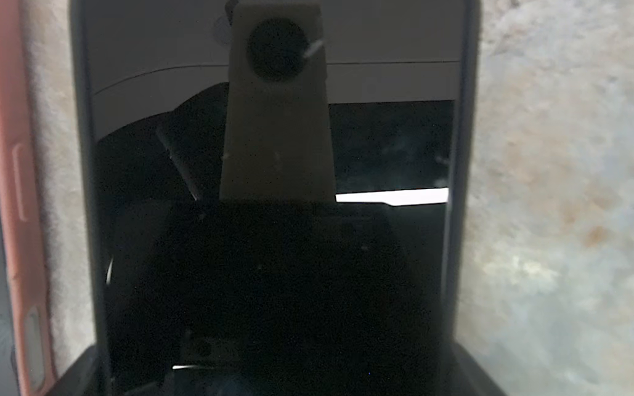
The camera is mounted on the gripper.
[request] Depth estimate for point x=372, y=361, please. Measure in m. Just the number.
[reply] 0.099
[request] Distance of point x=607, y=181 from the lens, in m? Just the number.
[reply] 0.095
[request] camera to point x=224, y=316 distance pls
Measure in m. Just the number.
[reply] 0.096
